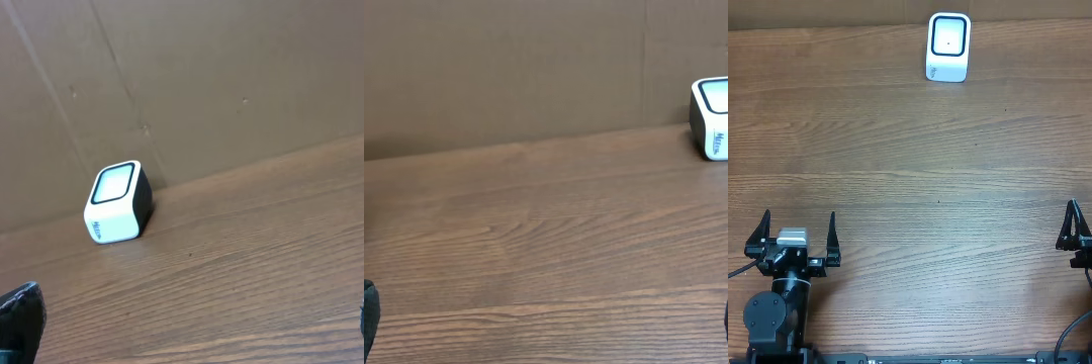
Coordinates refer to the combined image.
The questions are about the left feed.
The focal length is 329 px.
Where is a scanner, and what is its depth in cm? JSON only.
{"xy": [116, 203], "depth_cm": 51.9}
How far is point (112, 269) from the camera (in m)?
0.471
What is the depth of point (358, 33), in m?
0.531
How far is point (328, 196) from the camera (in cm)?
45.4
